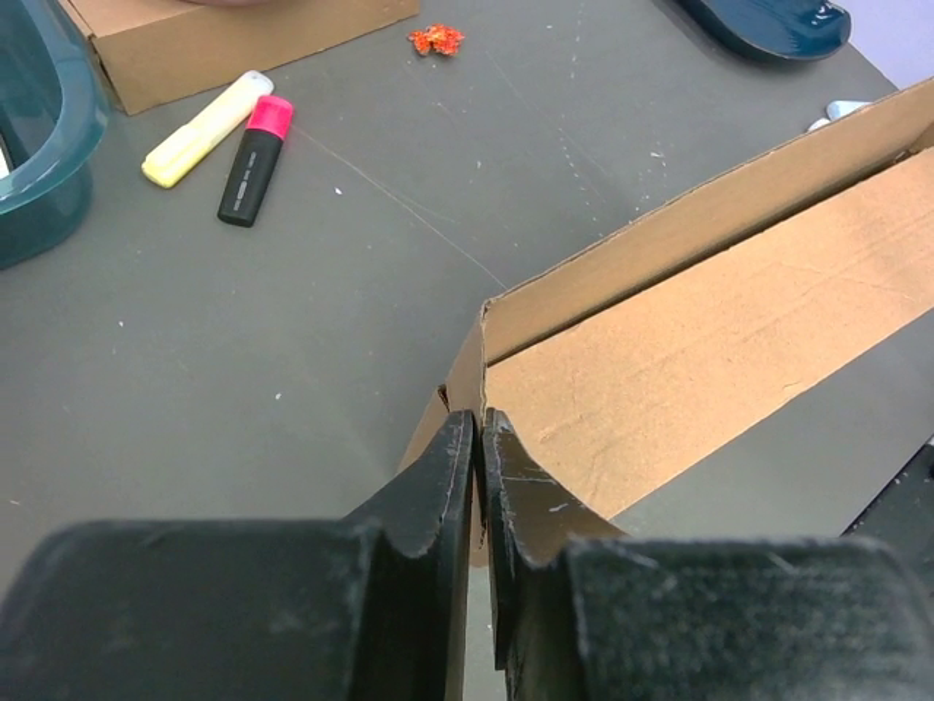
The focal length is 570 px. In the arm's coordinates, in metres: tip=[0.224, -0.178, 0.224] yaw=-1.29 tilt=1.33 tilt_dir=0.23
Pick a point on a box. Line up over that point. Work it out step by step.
Box: at (628, 361)
Spot straight below the gripper: (413, 536)
Offset right in the image ≈ 0.055 m
Offset up in the image ≈ 0.033 m
Image right, in the arm's axes = (cos(yaw), sin(yaw)) = (cos(-1.29), sin(-1.29)) = (0.277, -0.961)
Image up, in the arm's axes = (-sin(yaw), cos(yaw)) = (0.961, 0.277)
Move = offset right · image right + offset up · image up = 0.055 · (0.277, -0.961) + 0.033 · (0.961, 0.277) = (0.047, -0.044) m
Target = tip + move = (0.224, -0.178) + (0.047, -0.044) = (0.271, -0.222) m
Length of the move = √(0.047² + (-0.044)²) = 0.064 m
Already lined up (within 0.02 m)? 0.064 ≥ 0.02, so no
